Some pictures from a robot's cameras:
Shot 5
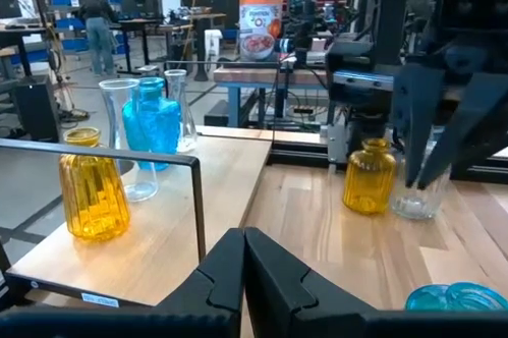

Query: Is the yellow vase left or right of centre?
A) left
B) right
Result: B
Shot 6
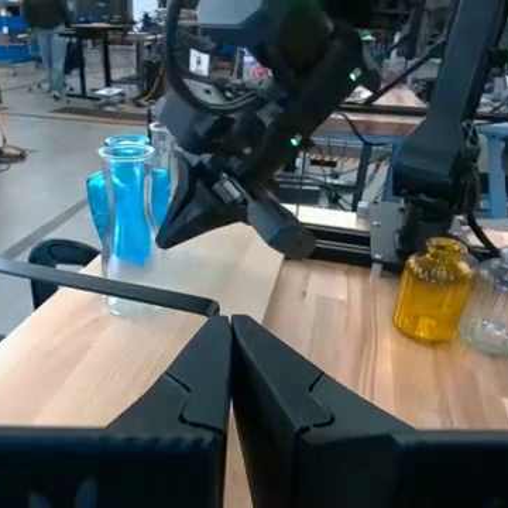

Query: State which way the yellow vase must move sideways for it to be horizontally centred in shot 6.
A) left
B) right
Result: A
